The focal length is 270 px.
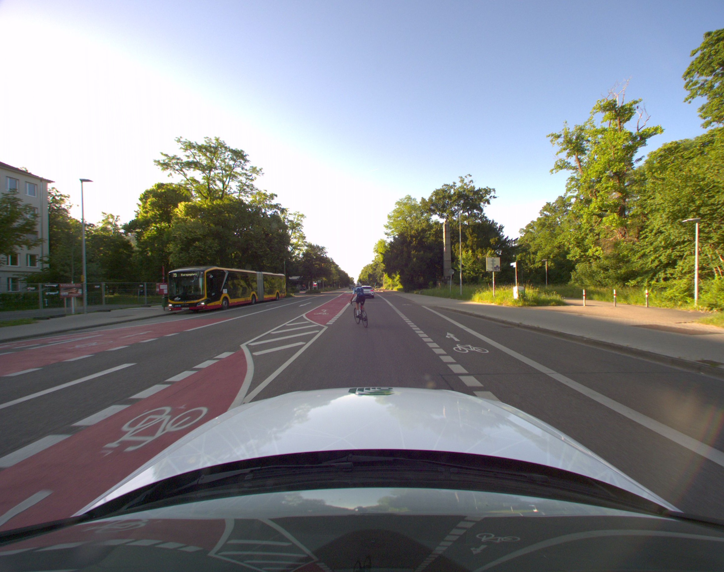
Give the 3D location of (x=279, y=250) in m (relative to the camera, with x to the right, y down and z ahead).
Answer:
(-13.47, -5.06, 41.65)

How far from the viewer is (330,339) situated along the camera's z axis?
775 cm

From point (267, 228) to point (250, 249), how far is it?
20.5 feet

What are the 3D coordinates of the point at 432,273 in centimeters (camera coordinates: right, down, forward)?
(1156, -188, 4814)

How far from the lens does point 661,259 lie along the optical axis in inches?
698

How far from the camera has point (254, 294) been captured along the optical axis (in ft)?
85.4

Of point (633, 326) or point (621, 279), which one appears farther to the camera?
point (621, 279)

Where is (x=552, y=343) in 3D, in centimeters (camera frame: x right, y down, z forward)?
(491, 155, 716)

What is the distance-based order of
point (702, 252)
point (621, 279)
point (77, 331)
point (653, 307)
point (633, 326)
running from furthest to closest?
point (621, 279) > point (702, 252) > point (653, 307) > point (77, 331) > point (633, 326)

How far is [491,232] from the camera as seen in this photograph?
1727 inches

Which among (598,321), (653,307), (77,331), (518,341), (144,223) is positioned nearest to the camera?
(518,341)

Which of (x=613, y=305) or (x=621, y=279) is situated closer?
(x=613, y=305)

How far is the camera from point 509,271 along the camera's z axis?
4064cm

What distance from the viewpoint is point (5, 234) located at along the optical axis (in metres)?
11.8

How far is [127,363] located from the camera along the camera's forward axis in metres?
5.56

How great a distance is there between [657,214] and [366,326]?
65.6 feet

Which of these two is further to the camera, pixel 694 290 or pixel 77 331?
pixel 694 290

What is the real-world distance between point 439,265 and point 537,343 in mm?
46348

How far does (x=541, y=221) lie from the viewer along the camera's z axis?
6476cm

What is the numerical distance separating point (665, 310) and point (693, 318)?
358cm

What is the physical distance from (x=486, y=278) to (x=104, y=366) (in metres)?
41.0

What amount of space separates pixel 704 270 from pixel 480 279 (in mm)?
22726

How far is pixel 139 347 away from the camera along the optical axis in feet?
24.0
